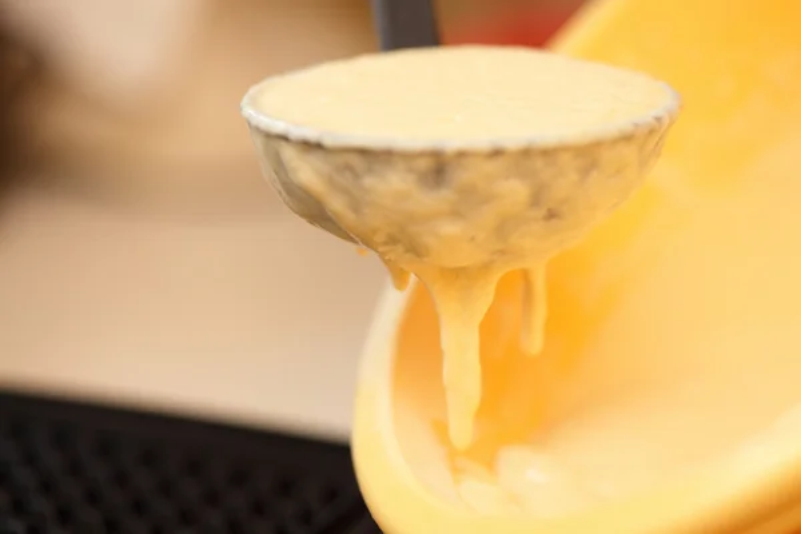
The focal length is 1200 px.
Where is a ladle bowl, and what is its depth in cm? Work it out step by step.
Location: (458, 187)
Endpoints: (274, 187), (638, 183)
Size in pixels = √((638 - 274)² + (187 - 183)²) = 364 px
Physical size ≈ 7.6 cm
Depth = focal length · physical size / size in pixels = 1200 · 7.6 / 364 = 25.1 cm
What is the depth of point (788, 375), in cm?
32.9
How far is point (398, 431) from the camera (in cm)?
30.5
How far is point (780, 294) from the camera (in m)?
0.361
